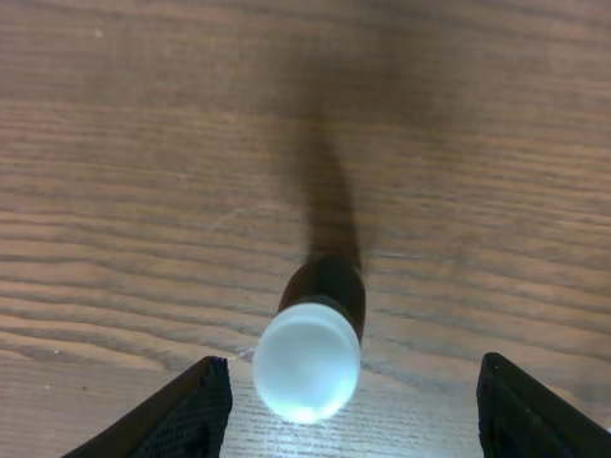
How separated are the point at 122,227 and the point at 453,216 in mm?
183

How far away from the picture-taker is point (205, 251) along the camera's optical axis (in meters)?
0.233

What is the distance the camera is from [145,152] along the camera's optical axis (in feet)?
0.782

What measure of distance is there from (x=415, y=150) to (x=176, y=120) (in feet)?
0.437

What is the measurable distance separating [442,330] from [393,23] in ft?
0.557

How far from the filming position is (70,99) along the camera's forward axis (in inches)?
9.59

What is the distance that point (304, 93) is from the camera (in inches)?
8.98

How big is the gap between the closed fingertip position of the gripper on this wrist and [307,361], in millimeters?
16

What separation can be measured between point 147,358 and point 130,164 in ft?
0.354

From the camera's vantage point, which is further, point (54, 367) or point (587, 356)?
point (54, 367)

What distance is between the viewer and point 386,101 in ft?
0.731

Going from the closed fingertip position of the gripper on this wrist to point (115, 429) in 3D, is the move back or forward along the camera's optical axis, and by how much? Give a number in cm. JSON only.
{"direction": "back", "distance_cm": 3.0}

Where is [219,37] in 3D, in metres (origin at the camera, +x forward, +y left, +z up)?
(0.234, 0.047, 0.107)

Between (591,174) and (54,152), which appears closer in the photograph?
(591,174)

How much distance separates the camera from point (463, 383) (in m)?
0.216

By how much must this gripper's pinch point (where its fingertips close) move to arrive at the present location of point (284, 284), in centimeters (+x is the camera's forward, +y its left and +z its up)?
(13.3, 1.9, 0.4)

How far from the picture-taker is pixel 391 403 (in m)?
0.220

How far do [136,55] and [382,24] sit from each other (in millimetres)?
138

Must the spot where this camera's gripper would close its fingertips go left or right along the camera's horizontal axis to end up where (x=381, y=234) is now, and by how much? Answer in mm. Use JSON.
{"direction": "right", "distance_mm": 34}

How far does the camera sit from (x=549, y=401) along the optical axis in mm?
66

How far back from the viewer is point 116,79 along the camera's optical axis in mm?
241

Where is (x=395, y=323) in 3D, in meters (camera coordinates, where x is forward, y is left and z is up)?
(0.221, -0.049, -0.051)

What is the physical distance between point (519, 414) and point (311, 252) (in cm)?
16.3

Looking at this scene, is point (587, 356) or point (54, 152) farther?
point (54, 152)

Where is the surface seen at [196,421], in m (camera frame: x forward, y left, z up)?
(0.080, 0.021, -0.037)
